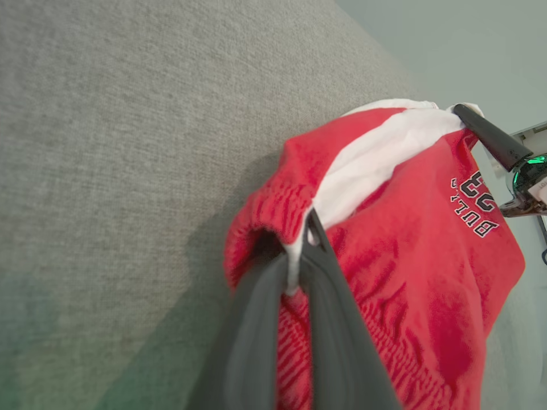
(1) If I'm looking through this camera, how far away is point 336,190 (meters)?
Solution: Approx. 0.145 m
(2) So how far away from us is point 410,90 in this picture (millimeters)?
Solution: Approx. 304 mm
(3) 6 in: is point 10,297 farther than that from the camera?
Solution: No
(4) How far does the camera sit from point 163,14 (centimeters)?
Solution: Approx. 11.2 cm
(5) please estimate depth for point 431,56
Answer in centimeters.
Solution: Approx. 68.4 cm
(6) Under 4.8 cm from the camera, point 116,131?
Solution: No
